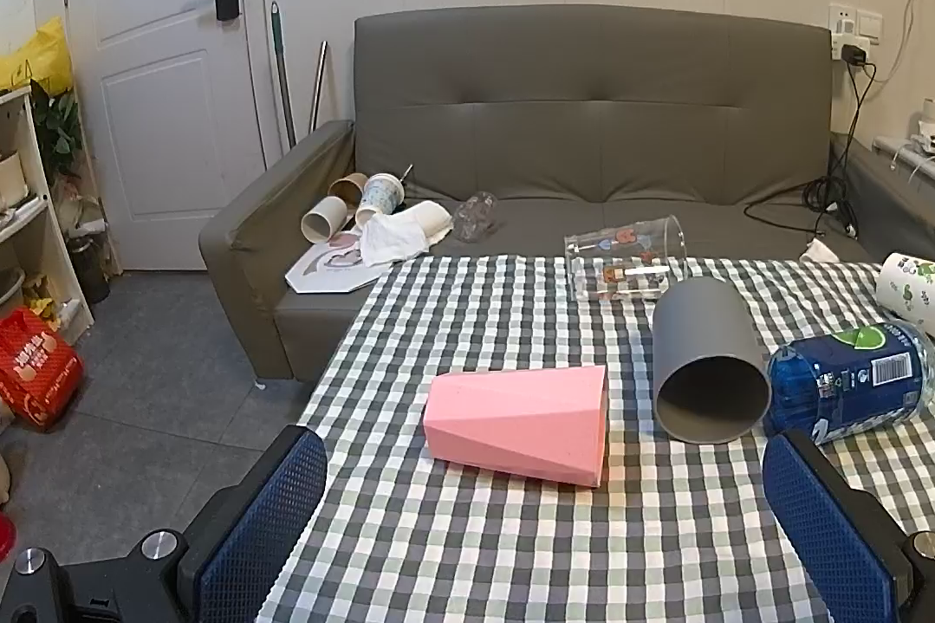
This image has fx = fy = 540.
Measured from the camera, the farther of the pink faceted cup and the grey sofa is the grey sofa.
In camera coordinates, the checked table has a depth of 241 mm.
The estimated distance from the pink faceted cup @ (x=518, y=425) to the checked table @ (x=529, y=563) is 73 mm.
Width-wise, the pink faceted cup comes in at 57 mm.
